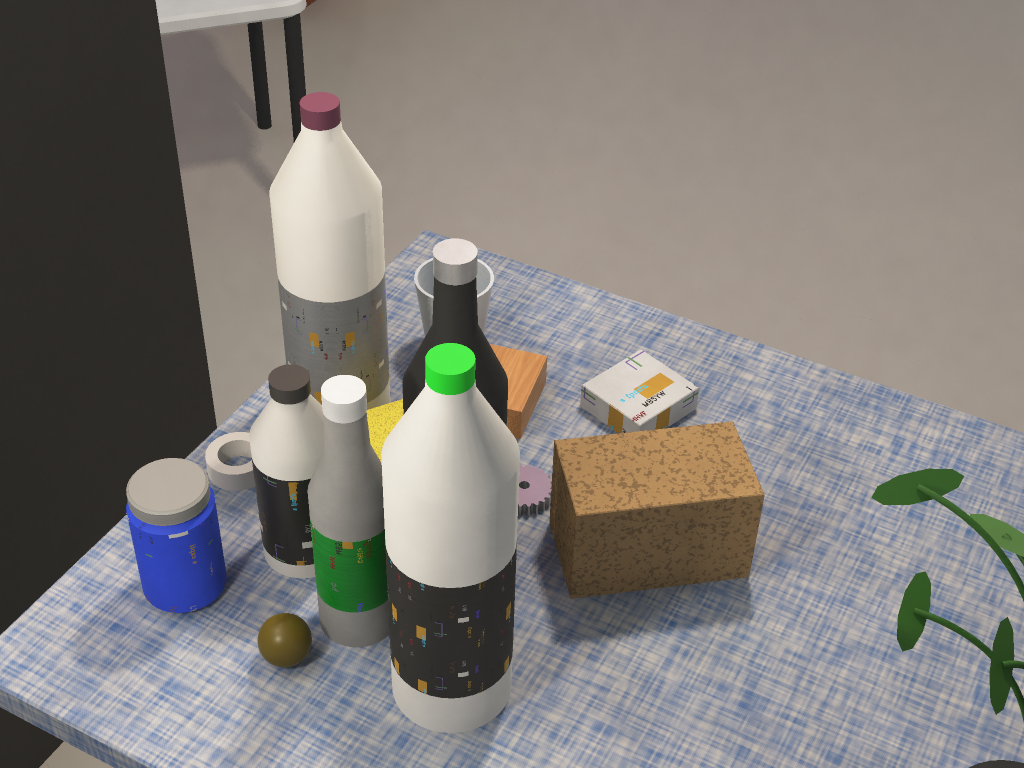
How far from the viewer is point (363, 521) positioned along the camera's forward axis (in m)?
1.029

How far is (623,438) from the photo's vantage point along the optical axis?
115.9 cm

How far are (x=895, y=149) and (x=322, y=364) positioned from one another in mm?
2042

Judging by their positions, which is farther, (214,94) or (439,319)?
(214,94)

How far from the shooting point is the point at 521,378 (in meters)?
1.306

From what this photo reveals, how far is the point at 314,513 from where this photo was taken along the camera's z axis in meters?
1.038

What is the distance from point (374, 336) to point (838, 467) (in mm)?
413

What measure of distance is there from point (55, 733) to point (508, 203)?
185.6cm

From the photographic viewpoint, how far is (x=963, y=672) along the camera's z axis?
3.642ft

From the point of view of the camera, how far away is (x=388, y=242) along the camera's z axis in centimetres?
269.9

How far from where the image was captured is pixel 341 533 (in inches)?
40.73

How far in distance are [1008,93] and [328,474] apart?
8.369 ft

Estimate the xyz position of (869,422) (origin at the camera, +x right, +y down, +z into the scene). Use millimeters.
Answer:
(319, 34, 1321)

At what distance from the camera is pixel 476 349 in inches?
40.44

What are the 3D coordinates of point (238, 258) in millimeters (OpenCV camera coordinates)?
(-490, -225, 2651)

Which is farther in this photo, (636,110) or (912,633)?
(636,110)

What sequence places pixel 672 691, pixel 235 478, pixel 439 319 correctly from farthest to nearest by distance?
pixel 235 478
pixel 672 691
pixel 439 319
